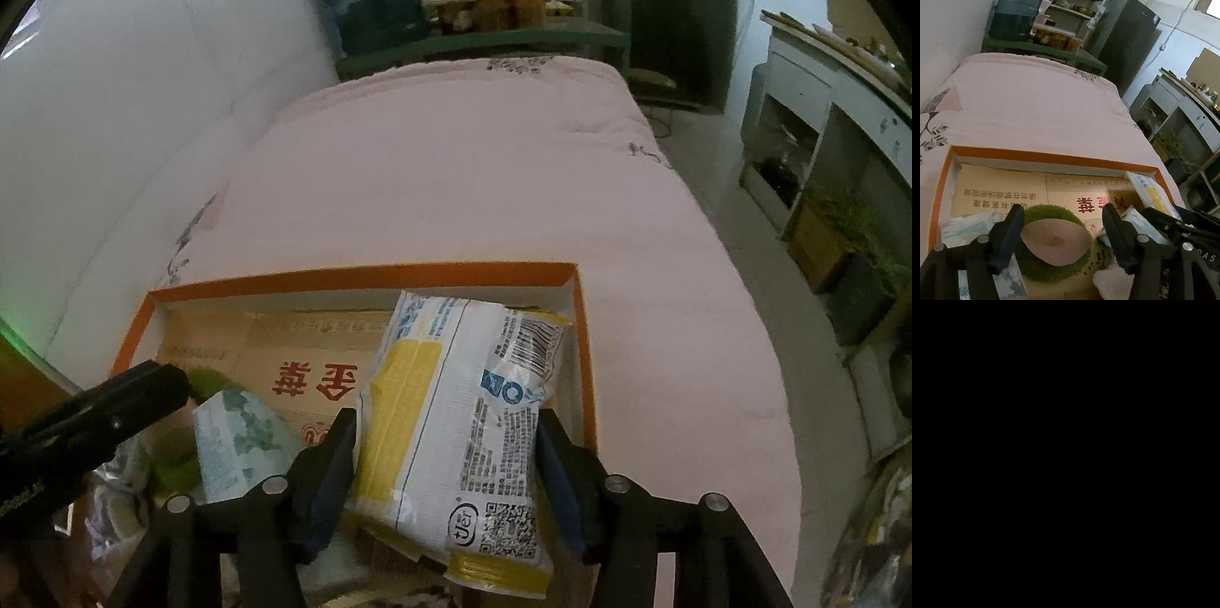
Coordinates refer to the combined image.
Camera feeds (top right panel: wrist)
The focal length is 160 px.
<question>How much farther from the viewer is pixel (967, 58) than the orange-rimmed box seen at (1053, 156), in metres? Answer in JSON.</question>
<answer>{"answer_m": 0.198}</answer>
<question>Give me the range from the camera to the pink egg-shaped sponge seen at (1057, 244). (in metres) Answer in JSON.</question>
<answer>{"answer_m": 0.100}</answer>
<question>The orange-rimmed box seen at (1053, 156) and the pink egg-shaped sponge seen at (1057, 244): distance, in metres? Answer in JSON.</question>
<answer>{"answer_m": 0.096}</answer>
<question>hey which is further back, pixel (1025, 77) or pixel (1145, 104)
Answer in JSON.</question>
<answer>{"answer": "pixel (1145, 104)"}</answer>
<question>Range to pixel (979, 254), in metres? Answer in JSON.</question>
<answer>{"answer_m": 0.054}</answer>
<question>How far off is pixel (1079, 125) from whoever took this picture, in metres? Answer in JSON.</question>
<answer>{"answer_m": 0.302}</answer>
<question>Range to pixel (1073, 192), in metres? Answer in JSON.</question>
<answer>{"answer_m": 0.187}</answer>
